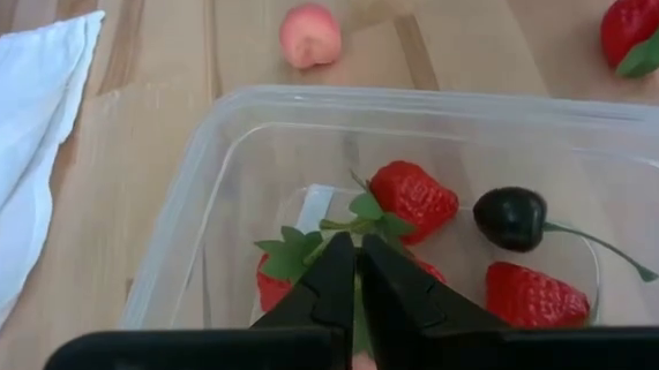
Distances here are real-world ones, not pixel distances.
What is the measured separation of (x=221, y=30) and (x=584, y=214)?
223mm

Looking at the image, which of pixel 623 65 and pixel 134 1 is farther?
pixel 134 1

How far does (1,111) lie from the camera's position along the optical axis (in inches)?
10.53

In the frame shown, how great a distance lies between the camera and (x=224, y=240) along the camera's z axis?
0.606 ft

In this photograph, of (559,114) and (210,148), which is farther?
(210,148)

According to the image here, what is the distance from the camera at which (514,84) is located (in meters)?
0.175

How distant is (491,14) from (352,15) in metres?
0.075

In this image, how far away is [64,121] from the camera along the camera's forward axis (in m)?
0.244

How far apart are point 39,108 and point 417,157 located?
250 mm

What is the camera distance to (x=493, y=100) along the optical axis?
0.395ft

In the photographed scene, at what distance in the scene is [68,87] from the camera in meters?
0.257

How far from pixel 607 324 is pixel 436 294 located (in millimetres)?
103

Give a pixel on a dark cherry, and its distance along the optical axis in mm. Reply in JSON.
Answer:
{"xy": [510, 214], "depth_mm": 134}

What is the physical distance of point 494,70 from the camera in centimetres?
18.0

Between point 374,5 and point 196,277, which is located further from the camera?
point 374,5

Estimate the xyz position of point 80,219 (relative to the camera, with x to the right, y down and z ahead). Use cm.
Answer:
(-14.4, 2.0, 21.5)

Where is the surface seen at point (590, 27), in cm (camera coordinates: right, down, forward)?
(12.3, -7.4, 17.5)

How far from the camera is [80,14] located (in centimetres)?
29.1
